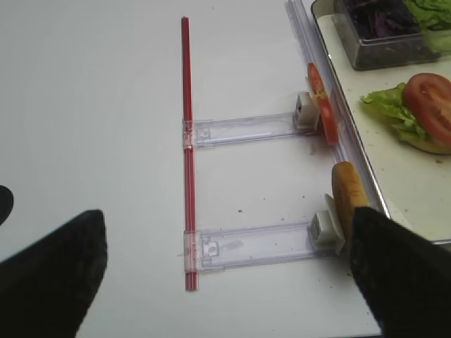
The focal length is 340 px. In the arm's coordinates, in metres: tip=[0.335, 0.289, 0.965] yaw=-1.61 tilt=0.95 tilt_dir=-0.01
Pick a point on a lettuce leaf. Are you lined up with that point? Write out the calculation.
Lettuce leaf: pixel (384, 105)
Going straight down, the gripper lands at: (235, 319)
Offset right in the picture ≈ 0.169 m
Offset up in the picture ≈ 0.210 m
Picture right, in the arm's axes = (cos(yaw), sin(yaw)) = (cos(-1.61), sin(-1.61)) = (-0.039, -0.999)
Picture up, in the arm's axes = (-sin(yaw), cos(yaw)) = (0.999, -0.039)
Move = offset right × picture right + offset up × picture up = 0.169 × (-0.039, -0.999) + 0.210 × (0.999, -0.039) = (0.203, -0.177) m
Target = tip + move = (0.335, 0.289) + (0.203, -0.177) = (0.538, 0.112) m
Length of the move = √(0.203² + (-0.177)²) = 0.269 m
Lined up (within 0.02 m)? 0.269 ≥ 0.02, so no
